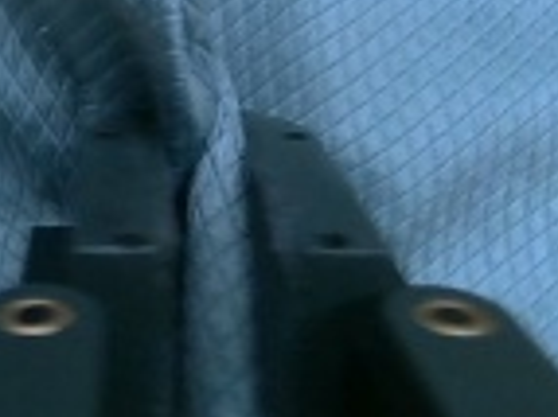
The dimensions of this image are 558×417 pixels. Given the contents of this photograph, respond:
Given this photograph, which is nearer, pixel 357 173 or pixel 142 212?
pixel 142 212

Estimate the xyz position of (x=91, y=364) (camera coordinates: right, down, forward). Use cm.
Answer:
(-1.4, 1.2, 6.3)

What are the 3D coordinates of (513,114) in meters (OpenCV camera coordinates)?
(0.027, -0.012, 0.109)

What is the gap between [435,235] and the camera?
10.3 centimetres

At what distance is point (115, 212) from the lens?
7.9 centimetres

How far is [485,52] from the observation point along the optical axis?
0.113 metres

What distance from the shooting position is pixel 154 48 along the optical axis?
91 millimetres

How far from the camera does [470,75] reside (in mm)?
110

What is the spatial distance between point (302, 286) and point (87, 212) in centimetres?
2.1

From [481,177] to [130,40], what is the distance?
44mm

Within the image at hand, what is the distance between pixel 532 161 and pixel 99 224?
56 mm

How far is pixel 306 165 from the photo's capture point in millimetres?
90

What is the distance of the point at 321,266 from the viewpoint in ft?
0.249

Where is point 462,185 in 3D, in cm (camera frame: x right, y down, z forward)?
(2.1, -0.3, 10.5)

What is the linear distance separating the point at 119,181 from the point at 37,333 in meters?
0.023

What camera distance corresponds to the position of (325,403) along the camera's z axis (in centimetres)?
7.8

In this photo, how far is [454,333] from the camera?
0.071 metres

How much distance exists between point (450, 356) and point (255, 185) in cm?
2.8

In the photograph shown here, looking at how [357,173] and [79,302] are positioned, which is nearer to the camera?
[79,302]
